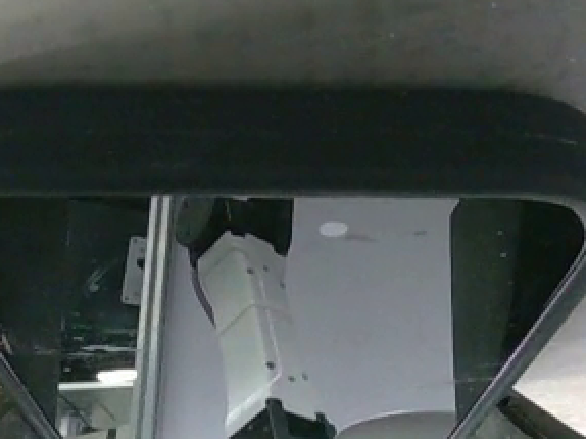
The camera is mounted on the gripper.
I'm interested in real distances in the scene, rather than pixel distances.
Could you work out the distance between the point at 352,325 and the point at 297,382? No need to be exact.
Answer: About 2 centimetres.
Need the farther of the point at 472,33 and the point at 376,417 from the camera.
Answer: The point at 376,417.
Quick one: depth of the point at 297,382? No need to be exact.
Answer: About 11 centimetres.
